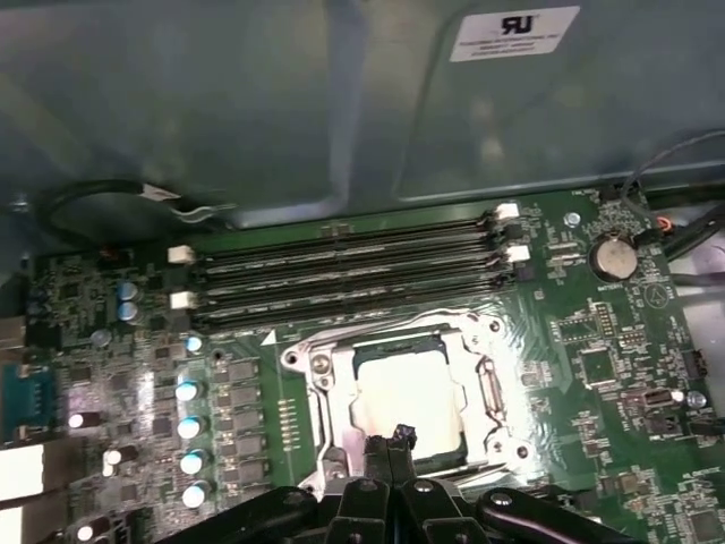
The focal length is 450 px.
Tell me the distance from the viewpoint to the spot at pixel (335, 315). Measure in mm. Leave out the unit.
207
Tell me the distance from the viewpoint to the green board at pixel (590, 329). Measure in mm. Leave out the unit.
214
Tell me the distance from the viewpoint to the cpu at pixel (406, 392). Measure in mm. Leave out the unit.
194
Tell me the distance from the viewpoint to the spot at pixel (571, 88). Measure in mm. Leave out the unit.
145
